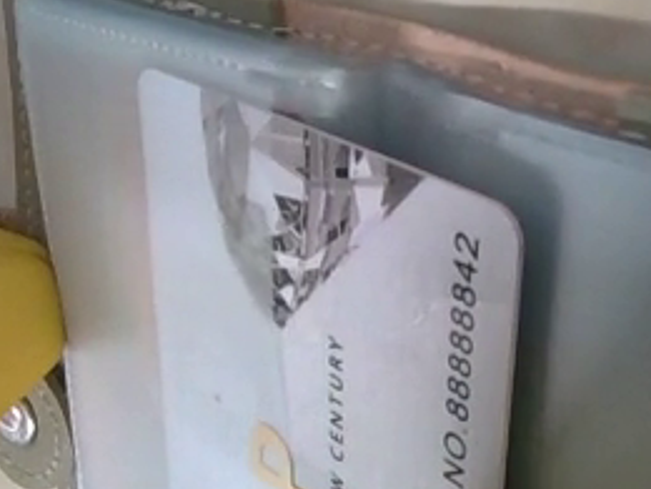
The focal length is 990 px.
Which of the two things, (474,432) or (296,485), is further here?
(296,485)

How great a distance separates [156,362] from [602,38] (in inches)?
2.84

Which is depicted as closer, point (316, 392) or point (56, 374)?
point (316, 392)

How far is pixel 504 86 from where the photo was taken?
0.284 feet

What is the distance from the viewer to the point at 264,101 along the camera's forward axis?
9.7 cm

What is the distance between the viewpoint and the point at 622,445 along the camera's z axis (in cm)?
7.8

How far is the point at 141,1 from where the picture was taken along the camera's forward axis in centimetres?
11.8

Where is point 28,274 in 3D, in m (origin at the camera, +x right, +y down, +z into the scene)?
(-0.039, 0.004, 0.140)

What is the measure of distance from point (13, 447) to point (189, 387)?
0.203ft

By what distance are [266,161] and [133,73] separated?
0.024m

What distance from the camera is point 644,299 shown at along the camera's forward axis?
0.238ft

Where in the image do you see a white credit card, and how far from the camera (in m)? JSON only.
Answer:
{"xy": [316, 347], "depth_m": 0.100}

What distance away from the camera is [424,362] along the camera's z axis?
0.088 metres

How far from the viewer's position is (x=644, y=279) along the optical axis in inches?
2.84

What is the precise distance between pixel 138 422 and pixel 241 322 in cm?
3.4

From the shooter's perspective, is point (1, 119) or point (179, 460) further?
point (1, 119)

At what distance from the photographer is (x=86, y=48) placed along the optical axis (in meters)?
0.120

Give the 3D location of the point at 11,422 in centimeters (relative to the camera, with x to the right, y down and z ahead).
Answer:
(-5.0, 2.9, 16.9)
